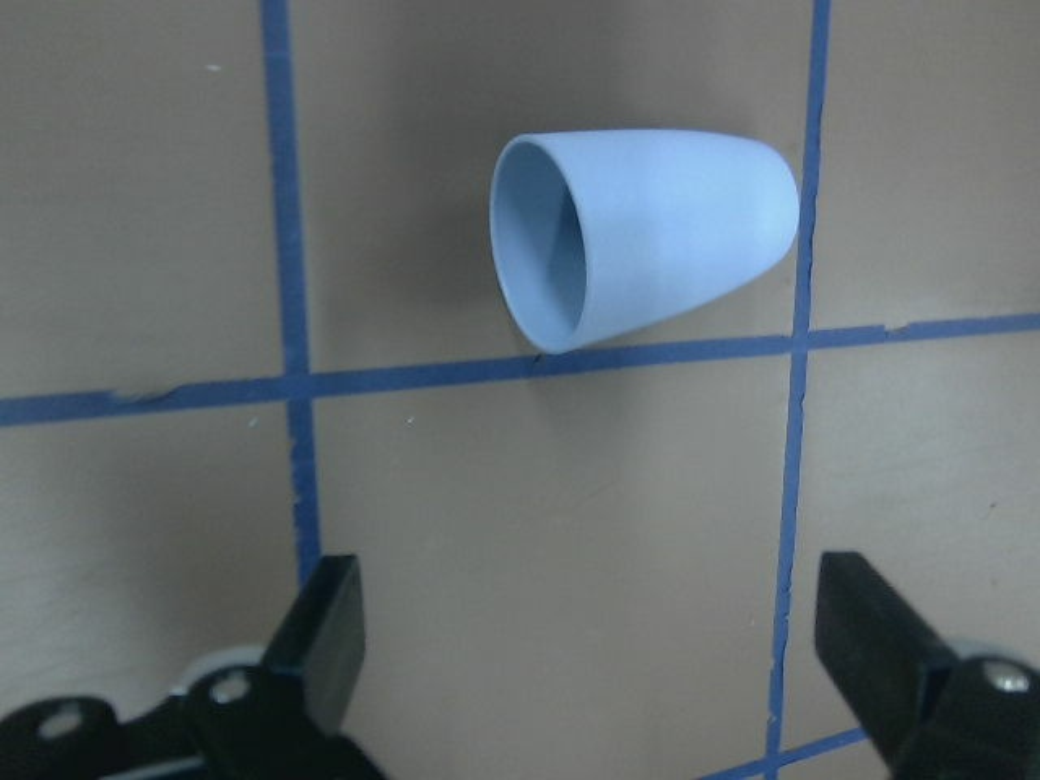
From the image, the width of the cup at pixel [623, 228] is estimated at 7 cm.
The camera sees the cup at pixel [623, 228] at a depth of 25 cm.
